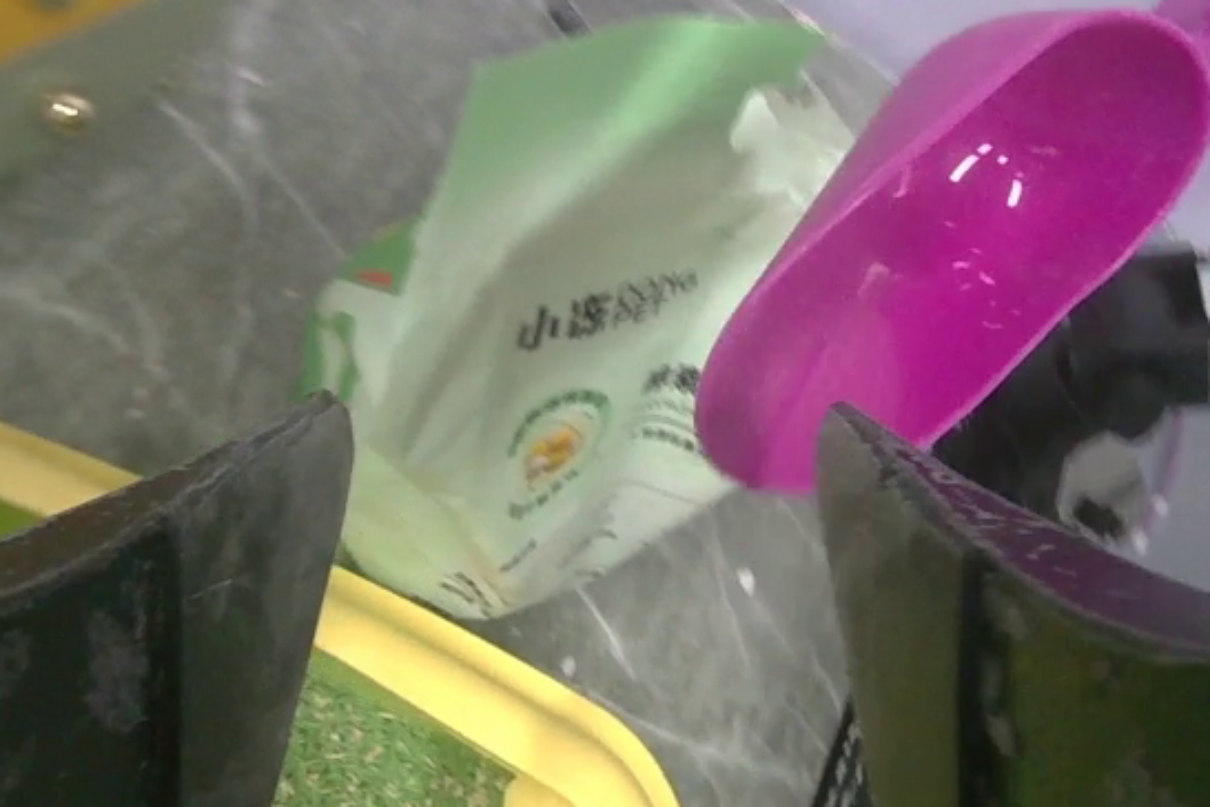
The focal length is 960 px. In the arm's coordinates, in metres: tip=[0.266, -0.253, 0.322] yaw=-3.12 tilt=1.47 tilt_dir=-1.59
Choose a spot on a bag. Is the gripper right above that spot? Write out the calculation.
Bag: at (521, 318)
Spot straight below the gripper: (398, 668)
Offset right in the image: about 0.007 m
Offset up in the image: about 0.068 m
Image right, in the arm's axes = (cos(yaw), sin(yaw)) = (cos(-3.12), sin(-3.12)) = (-1.000, -0.022)
Image up, in the arm's axes = (-sin(yaw), cos(yaw)) = (0.022, -1.000)
Move = offset right * image right + offset up * image up = 0.007 * (-1.000, -0.022) + 0.068 * (0.022, -1.000) = (-0.006, -0.068) m
Target = tip + move = (0.266, -0.253) + (-0.006, -0.068) = (0.260, -0.321) m
Length of the move = sqrt((-0.006)^2 + (-0.068)^2) = 0.068 m
Lined up (within 0.02 m)? 0.068 >= 0.02, so no
